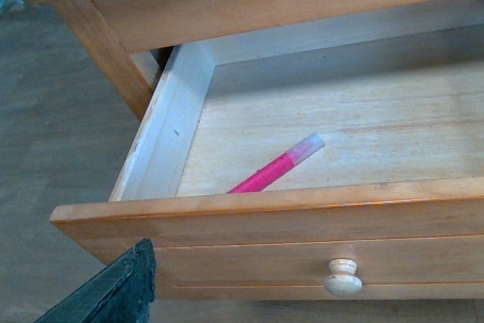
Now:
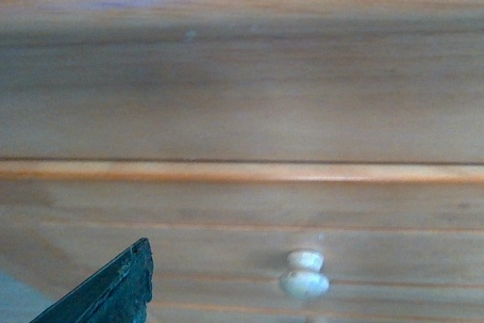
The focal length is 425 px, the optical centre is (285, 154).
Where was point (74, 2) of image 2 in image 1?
out of view
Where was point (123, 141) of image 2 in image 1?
[254, 15]
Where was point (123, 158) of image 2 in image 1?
[252, 28]
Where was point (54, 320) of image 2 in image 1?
on the gripper
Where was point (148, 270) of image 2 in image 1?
on the gripper
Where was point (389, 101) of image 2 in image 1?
out of view
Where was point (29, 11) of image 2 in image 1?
out of view
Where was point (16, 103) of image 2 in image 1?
out of view
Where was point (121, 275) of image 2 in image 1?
on the gripper
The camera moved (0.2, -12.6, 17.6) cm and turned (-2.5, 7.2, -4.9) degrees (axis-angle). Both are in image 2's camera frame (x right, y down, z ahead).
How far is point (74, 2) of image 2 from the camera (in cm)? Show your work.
In image 1: out of view, so can't triangulate
Depth by eye: about 9.5 cm
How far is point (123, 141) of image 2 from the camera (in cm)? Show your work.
In image 1: (254, 15)
Lens distortion: small
With the camera's turn undone = (254, 15) rotated by (2.5, -7.2, 4.9) degrees = (212, -13)
Disparity in y = -13 - 141 = -154 px
Pixels from centre = -13 - 154 = -167 px
Depth = (focal length * move down - pixels from centre * move ahead) / disparity = (425 * (-12.6) - (-167) * 17.6) / (-154) = (-5355 - (-2939.2)) / (-154) = -2415.8 / (-154) = 15.7 cm
